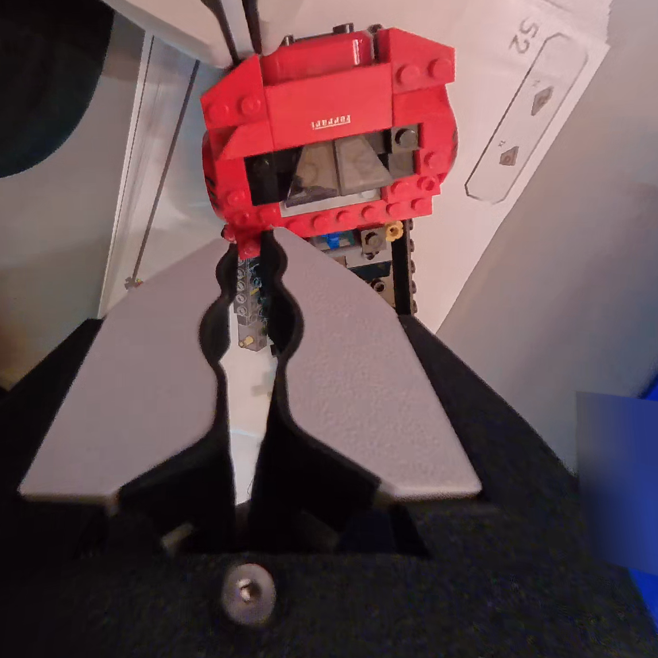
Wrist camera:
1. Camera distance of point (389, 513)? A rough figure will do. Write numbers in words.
Seven centimetres
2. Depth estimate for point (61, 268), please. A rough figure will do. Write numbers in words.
Fifteen centimetres
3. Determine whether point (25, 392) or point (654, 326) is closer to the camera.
Point (25, 392)
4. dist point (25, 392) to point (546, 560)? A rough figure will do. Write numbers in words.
Eight centimetres
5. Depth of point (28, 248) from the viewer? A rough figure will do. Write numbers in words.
Fourteen centimetres
